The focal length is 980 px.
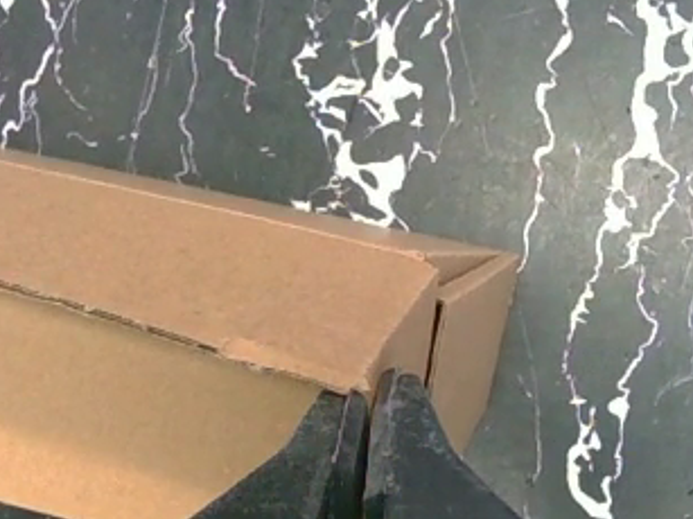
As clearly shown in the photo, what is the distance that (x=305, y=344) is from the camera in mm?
173

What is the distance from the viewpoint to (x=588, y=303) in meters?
0.355

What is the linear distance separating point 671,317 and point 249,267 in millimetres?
207

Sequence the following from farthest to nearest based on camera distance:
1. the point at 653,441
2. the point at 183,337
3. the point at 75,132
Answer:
the point at 75,132, the point at 653,441, the point at 183,337

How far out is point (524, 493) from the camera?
0.357 meters

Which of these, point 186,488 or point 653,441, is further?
point 653,441

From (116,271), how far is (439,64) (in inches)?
8.28

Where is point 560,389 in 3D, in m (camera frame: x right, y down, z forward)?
(0.079, 0.048, 0.356)

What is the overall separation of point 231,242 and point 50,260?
0.114ft

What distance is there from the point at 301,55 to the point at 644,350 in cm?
17.2

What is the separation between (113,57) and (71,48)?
19mm

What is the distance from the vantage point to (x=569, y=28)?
0.362 meters

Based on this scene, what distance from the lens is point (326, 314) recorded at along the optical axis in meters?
0.180

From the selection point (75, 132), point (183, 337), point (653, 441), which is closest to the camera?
point (183, 337)

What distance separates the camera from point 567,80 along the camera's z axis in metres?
0.361

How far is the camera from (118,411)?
0.638ft

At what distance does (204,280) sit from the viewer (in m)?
0.191

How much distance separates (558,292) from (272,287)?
0.193 meters

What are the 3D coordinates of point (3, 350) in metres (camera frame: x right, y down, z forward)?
(-0.067, 0.018, 0.199)

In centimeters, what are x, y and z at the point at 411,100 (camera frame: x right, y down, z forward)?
(2.5, -6.0, 37.3)

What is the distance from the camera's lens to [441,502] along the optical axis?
0.092 m

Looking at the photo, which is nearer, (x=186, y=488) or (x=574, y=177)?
(x=186, y=488)

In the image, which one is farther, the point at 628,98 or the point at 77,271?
the point at 628,98
